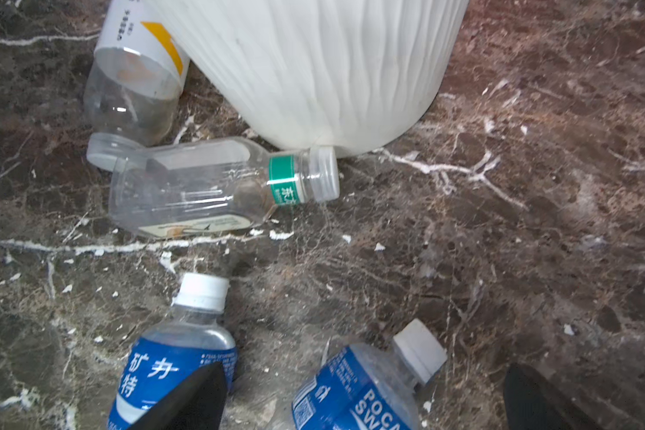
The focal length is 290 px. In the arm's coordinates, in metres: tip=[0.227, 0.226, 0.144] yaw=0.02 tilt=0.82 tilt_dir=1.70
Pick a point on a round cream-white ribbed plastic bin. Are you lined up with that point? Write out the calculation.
Round cream-white ribbed plastic bin: at (318, 32)
Where the gripper would land if it went straight down: (375, 356)
Gap right in the image ≈ -0.018 m
Gap up in the image ≈ 0.137 m
Image right, in the arm's axes = (cos(yaw), sin(yaw)) = (cos(0.02), sin(0.02)) = (1.000, 0.020)
Image up, in the arm's axes = (-sin(yaw), cos(yaw)) = (-0.020, 1.000)
Move = gap right * image right + gap up * image up = -0.018 * (1.000, 0.020) + 0.137 * (-0.020, 1.000) = (-0.021, 0.137) m
Target = tip + move = (0.227, 0.226) + (-0.021, 0.137) = (0.206, 0.363) m
Length of the move = sqrt((-0.021)^2 + 0.137^2) = 0.139 m
Lined up (within 0.02 m)? 0.139 >= 0.02, so no
